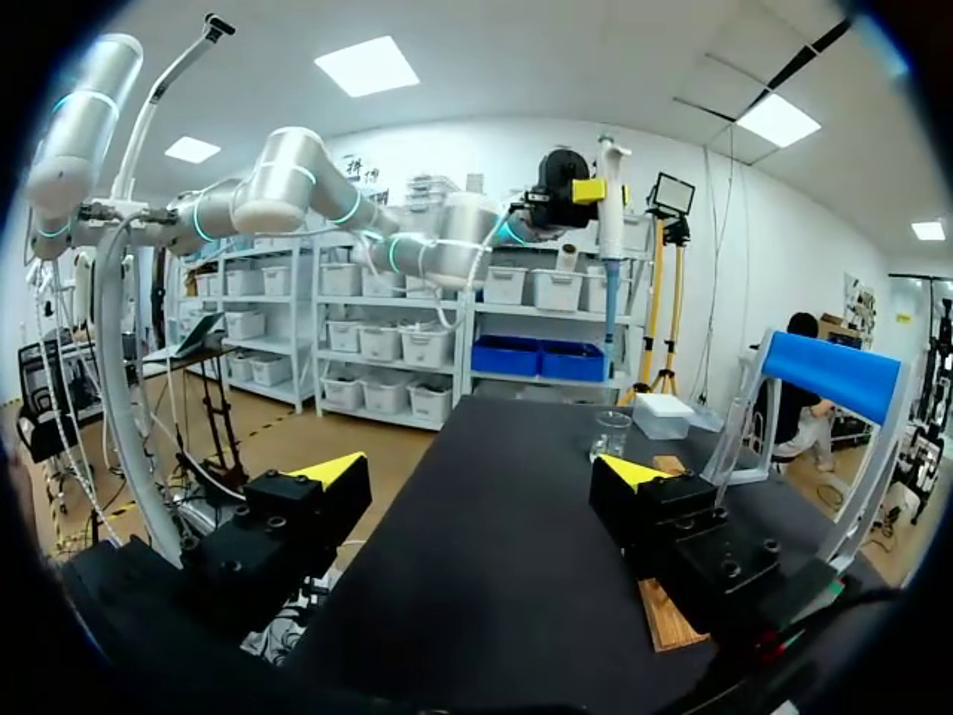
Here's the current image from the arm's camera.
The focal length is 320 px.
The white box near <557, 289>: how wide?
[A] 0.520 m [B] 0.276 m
B
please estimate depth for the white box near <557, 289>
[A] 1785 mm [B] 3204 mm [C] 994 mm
A
